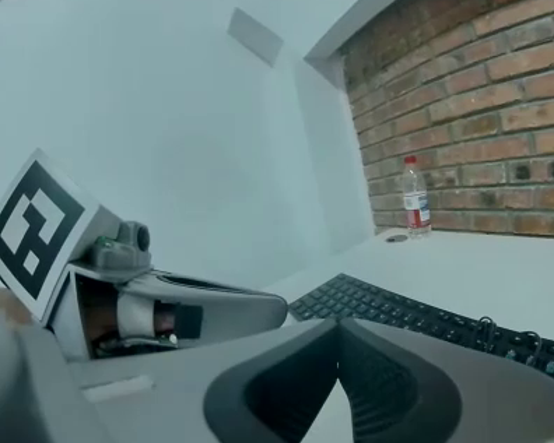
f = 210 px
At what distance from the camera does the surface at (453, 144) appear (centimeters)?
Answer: about 38 centimeters
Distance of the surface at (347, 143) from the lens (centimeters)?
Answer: about 70 centimeters
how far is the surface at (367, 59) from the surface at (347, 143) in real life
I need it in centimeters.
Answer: about 30 centimeters
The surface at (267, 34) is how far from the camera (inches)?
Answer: about 25 inches
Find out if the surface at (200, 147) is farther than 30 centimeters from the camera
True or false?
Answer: true
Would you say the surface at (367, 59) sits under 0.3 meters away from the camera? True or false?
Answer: false
